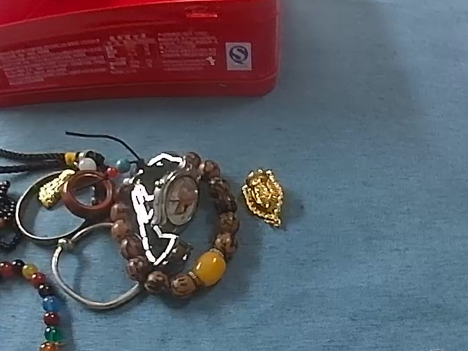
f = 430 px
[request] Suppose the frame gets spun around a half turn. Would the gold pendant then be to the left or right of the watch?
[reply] left
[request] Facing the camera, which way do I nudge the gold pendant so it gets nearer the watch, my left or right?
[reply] right
